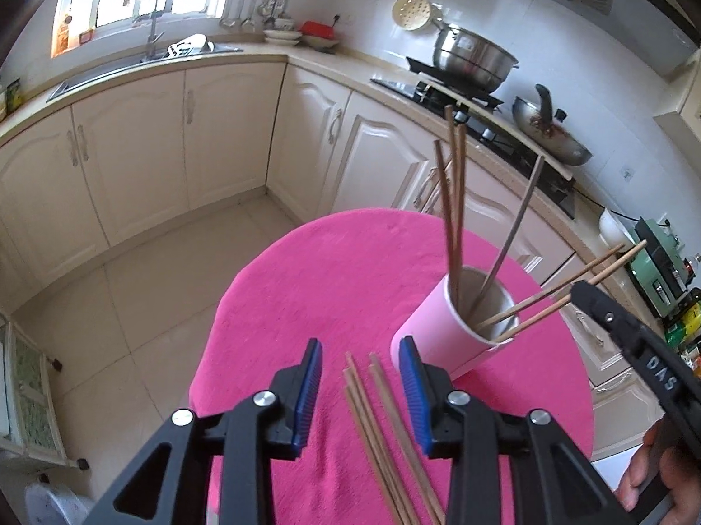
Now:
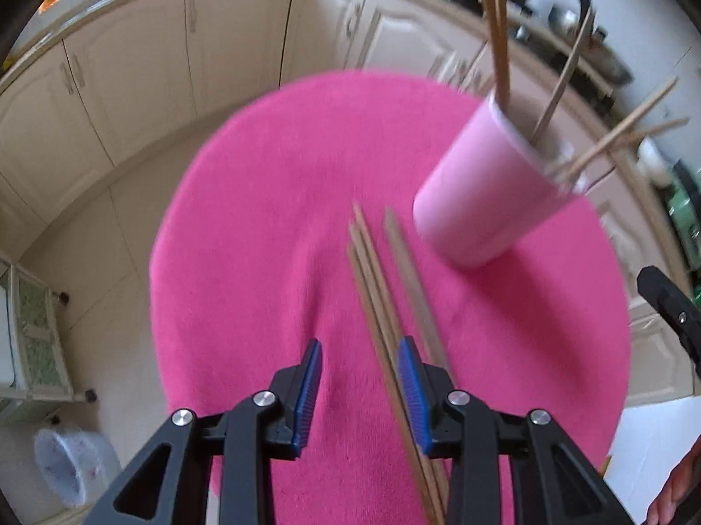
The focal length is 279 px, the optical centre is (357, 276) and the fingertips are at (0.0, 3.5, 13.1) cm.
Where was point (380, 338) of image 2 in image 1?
[371, 450]
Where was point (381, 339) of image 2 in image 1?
[371, 450]
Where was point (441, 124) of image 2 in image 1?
[412, 263]
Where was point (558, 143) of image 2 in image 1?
[500, 297]
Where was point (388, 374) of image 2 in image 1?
[378, 473]
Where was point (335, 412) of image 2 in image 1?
[342, 496]
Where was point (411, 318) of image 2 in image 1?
[391, 434]
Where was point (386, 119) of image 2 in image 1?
[368, 267]
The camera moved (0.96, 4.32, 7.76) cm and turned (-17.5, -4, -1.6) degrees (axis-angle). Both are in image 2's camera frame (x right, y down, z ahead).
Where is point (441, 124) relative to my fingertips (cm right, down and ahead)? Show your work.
Match in image 1: (412, 263)
Lens distortion: too large to triangulate
Depth by eye ~ 27.0 cm
Right of the camera ~ 9.4 cm
Down from the camera ~ -17.1 cm
From the fingertips = (right, down, depth) - fingertips = (9.4, -17.1, 27.0) - (0.0, 3.5, 13.1) = (9.4, -20.6, 13.9) cm
Would closing now pinch that exact spot? no
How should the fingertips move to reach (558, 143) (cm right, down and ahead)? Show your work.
Match in image 1: (500, 297)
Lens distortion: too large to triangulate
Depth by eye ~ 14.0 cm
Right of the camera ~ 13.9 cm
Down from the camera ~ -9.3 cm
From the fingertips = (right, down, depth) - fingertips = (13.9, -9.3, 14.0) - (0.0, 3.5, 13.1) = (13.9, -12.8, 0.9) cm
Would closing now pinch that exact spot? no
